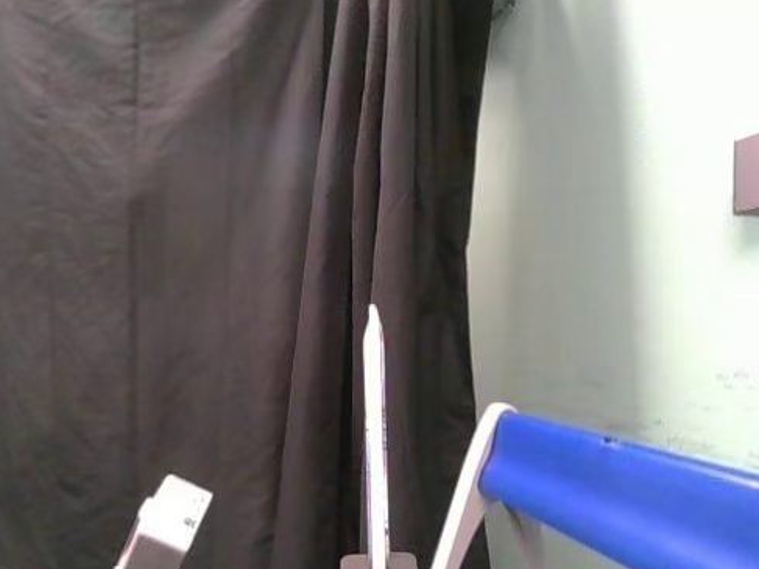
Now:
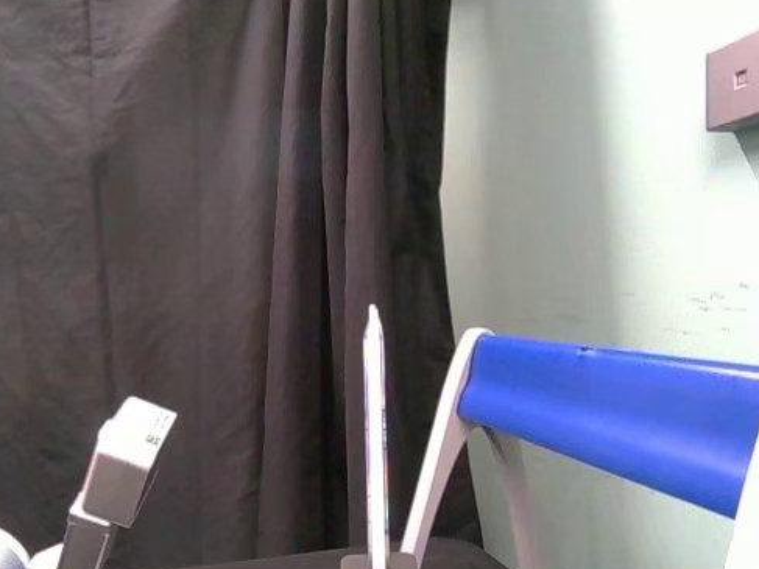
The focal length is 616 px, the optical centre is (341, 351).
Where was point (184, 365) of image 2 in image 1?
[206, 407]
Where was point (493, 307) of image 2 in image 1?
[515, 369]
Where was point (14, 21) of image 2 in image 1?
[68, 71]
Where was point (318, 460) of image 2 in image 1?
[333, 511]
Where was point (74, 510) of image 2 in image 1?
out of view
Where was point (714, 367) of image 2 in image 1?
[736, 476]
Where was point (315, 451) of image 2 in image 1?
[331, 502]
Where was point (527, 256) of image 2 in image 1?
[551, 318]
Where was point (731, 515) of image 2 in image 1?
out of view
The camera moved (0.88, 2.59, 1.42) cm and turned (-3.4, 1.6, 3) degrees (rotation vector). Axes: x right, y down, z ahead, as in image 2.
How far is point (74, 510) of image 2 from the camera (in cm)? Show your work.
Same point in image 1: out of view, so can't triangulate
Estimated depth ~ 26.4 cm
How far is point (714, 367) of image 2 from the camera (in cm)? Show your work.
Same point in image 1: (736, 476)
Lens distortion: small
With the camera's turn undone = (736, 476) rotated by (3.4, -1.6, -3) degrees = (714, 417)
Disparity in y = 417 - 367 = 50 px
Pixels from centre = 417 - 351 = 66 px
Depth = (focal length * move down - pixels from centre * move ahead) / disparity = (616 * 2.59 - 66 * 1.42) / 50 = (1595.44 - 93.72) / 50 = 1501.72 / 50 = 30.0 cm
